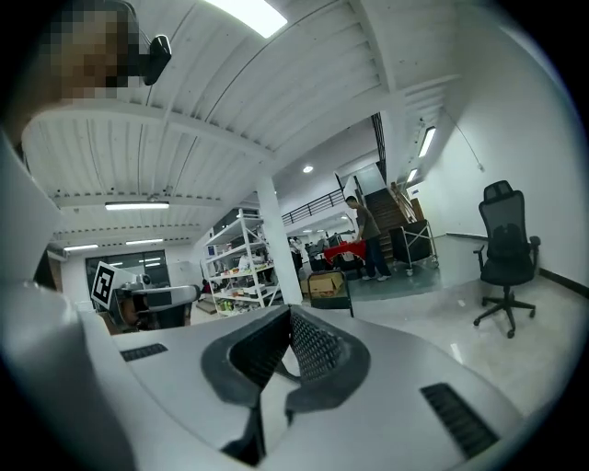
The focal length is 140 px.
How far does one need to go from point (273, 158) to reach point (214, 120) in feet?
3.62

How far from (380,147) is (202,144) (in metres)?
5.42

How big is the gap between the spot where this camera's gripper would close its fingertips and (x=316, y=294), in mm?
2393

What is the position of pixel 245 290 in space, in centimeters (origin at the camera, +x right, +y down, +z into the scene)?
(-76.8, 86.2, 216.4)

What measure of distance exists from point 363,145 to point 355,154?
0.54 metres

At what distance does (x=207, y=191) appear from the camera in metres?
2.75

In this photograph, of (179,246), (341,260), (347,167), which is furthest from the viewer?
(347,167)

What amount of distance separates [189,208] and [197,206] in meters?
0.58

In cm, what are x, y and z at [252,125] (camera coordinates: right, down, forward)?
(-52.7, -152.9, 154.2)

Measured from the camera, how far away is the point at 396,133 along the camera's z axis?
185.7 cm

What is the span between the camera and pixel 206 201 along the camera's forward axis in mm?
3004

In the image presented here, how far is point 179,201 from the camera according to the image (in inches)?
98.22

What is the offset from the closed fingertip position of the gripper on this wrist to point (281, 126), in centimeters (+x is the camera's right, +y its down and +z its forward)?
(-14.3, -166.0, 157.0)

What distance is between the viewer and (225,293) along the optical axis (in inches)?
108.96

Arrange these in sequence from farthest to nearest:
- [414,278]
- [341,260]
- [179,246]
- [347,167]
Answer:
[347,167], [179,246], [341,260], [414,278]

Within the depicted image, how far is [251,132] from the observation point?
65.43 inches

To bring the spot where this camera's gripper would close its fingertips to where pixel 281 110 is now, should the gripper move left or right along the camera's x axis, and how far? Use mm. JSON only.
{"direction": "left", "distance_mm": 127}

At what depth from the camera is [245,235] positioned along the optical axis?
2040 millimetres

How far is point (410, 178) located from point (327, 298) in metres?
5.03

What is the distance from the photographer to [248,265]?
213.5 cm

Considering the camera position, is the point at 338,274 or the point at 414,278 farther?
the point at 338,274

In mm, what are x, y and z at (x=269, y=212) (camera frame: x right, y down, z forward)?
(-390, -441, 2370)

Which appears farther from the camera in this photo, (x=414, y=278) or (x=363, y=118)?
(x=414, y=278)

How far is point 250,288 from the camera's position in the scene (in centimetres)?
204.3

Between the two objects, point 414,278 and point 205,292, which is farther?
point 205,292

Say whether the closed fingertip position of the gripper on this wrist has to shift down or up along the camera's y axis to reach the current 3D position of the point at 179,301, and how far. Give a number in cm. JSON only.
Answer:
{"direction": "down", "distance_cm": 3.5}

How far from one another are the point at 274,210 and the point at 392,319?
239.2 centimetres
